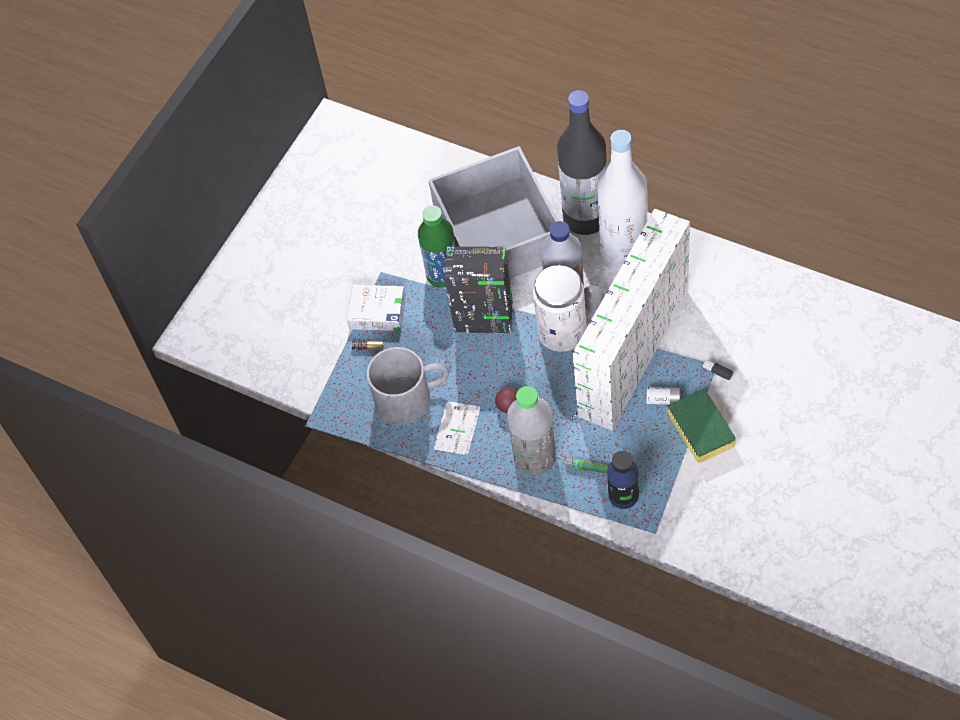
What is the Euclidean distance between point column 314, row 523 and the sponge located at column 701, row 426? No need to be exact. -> 0.7 metres.
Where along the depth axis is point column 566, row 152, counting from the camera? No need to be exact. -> 2.6 metres.
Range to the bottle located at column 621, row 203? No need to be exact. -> 2.6 metres.
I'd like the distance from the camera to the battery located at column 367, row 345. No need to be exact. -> 2.7 metres.
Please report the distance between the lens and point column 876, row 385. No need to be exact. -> 2.6 metres.
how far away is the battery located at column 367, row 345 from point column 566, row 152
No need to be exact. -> 0.4 metres.
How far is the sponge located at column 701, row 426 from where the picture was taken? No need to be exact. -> 2.6 metres.
